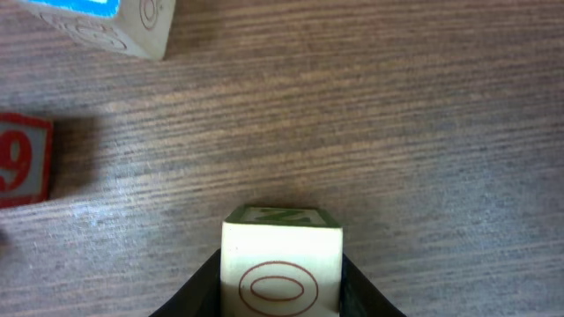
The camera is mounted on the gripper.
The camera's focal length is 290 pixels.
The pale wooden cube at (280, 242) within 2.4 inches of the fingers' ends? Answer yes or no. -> Yes
